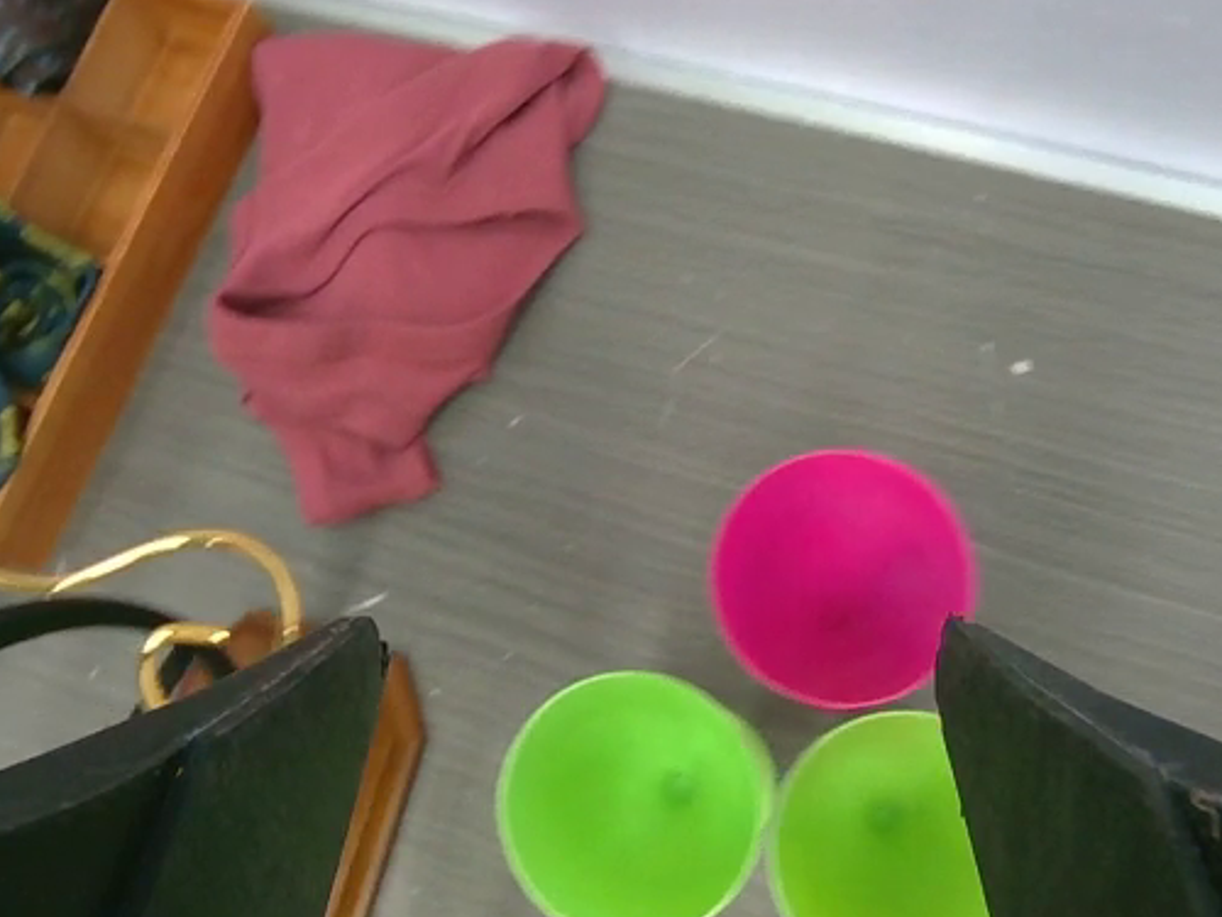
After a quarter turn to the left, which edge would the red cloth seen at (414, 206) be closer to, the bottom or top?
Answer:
bottom
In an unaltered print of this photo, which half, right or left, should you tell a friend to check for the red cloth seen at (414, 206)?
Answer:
left
